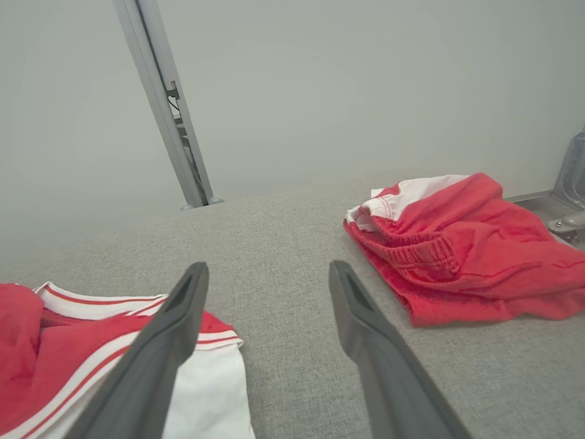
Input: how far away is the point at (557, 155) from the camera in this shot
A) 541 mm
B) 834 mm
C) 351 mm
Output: B)
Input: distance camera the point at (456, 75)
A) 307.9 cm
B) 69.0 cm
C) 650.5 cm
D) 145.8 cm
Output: B)
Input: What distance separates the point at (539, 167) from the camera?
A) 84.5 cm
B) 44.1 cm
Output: A)
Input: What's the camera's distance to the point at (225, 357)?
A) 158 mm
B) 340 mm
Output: A)
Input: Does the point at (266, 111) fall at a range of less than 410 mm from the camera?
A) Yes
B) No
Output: B)
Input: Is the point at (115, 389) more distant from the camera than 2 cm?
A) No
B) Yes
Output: B)
